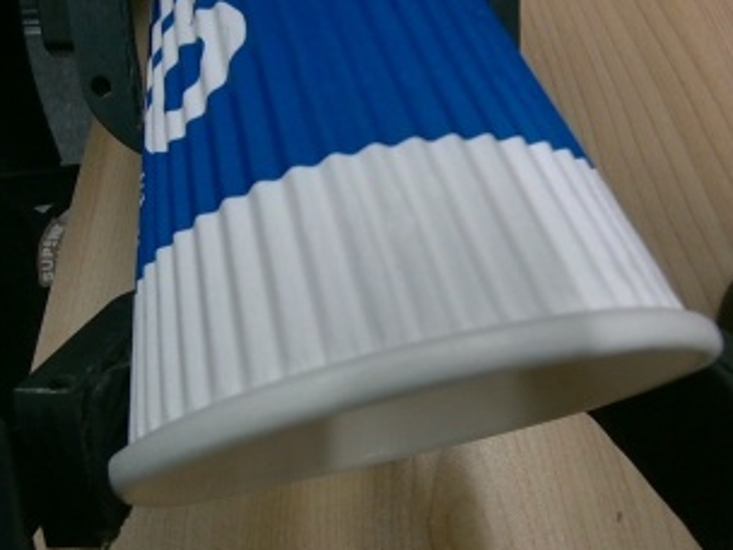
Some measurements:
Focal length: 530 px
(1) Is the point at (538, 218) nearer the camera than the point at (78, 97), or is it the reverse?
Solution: The point at (538, 218).
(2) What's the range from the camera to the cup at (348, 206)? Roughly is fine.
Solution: 4 cm.
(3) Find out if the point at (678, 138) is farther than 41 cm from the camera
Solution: No.
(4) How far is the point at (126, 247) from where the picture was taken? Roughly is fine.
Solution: 18 cm.
